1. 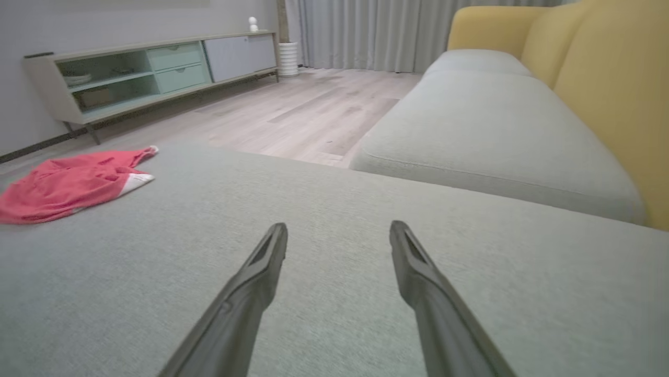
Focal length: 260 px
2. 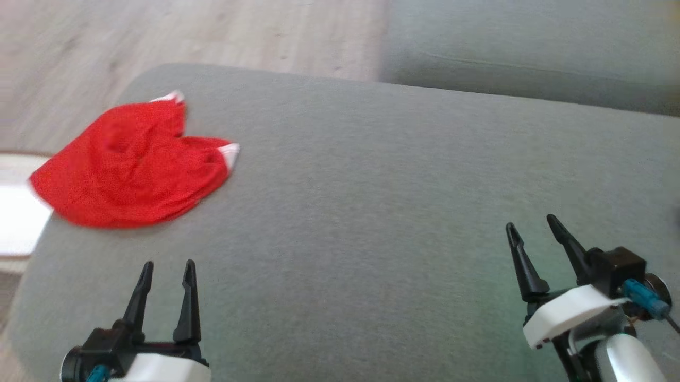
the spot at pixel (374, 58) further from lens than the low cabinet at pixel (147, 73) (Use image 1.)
yep
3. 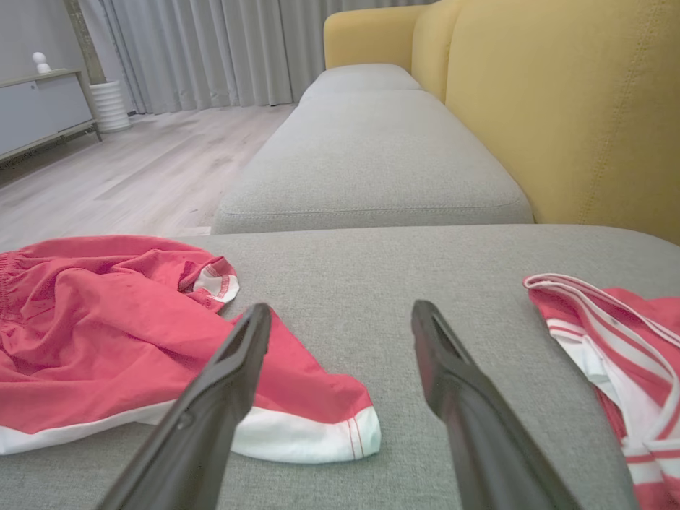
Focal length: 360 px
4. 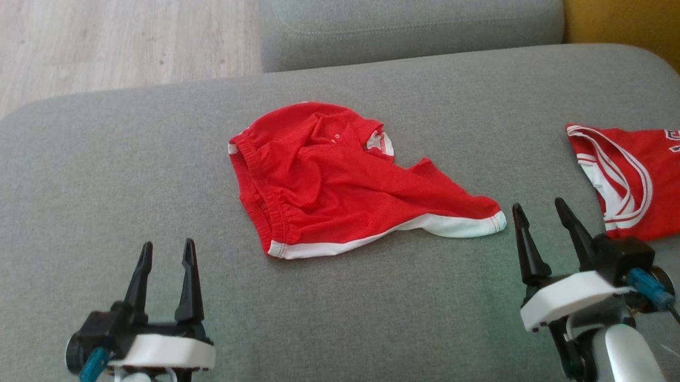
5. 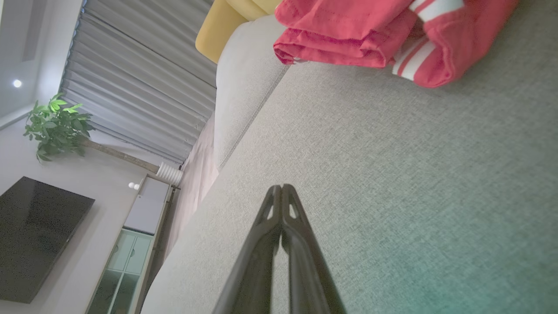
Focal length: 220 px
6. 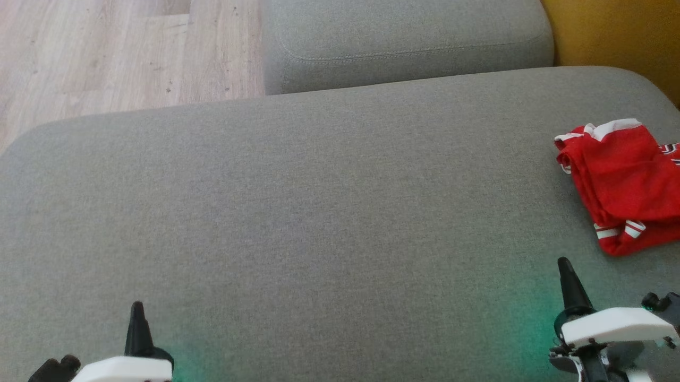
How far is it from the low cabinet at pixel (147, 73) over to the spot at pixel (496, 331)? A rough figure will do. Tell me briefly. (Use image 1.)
2.3 m or so.
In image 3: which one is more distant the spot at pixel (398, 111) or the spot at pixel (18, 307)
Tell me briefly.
I'd go with the spot at pixel (398, 111).
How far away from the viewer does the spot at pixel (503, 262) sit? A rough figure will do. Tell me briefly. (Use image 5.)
It's about 0.1 m away.
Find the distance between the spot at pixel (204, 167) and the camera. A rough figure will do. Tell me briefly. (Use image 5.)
Roughly 2.4 m from the viewpoint.
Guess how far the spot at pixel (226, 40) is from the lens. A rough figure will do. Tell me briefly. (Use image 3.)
3.3 m from the camera.
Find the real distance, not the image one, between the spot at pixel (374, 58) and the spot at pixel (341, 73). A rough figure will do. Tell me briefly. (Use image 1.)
Approximately 0.5 m.
